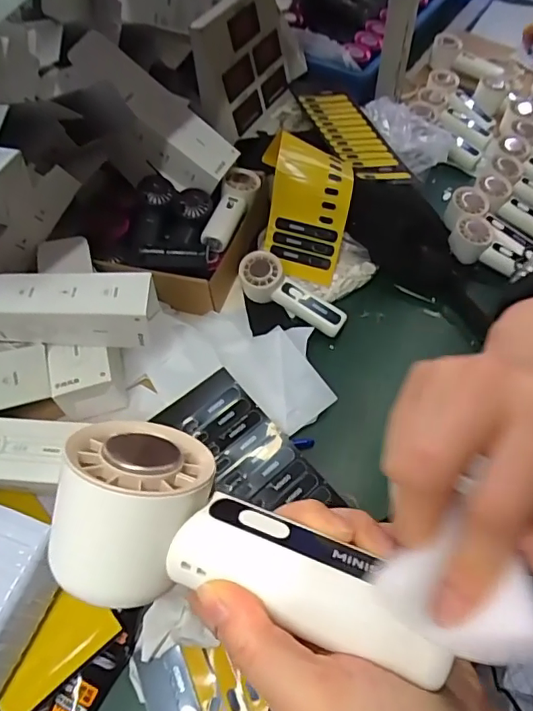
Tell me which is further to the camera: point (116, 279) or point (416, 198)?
point (416, 198)

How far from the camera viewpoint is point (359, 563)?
188 millimetres

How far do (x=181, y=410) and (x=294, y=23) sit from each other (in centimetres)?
84.9

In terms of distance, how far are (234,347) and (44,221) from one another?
293mm

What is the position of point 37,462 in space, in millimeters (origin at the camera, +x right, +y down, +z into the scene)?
(-222, 103, 518)

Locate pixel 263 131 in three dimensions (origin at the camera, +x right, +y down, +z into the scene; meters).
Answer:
(-0.003, -0.378, 0.862)

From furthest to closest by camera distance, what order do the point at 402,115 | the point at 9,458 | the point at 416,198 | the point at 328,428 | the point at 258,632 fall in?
the point at 402,115
the point at 416,198
the point at 328,428
the point at 9,458
the point at 258,632

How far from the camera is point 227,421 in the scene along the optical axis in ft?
1.976

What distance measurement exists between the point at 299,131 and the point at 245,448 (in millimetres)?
546

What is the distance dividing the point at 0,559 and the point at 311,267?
49.4 centimetres

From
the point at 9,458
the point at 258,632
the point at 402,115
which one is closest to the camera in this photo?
the point at 258,632

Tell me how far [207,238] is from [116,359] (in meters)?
0.199

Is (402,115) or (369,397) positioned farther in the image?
(402,115)

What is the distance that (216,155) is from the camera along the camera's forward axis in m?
0.722

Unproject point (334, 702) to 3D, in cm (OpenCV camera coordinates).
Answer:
(2.1, 10.6, 15.8)

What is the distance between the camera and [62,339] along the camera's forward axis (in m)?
0.579

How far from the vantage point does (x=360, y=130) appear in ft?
2.692

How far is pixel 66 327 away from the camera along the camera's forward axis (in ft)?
1.826

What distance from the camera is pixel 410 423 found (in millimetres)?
184

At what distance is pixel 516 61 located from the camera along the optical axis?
1.088 m

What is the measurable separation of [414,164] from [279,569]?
2.551 feet

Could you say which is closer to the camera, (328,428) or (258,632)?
(258,632)

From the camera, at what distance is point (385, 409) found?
2.176ft
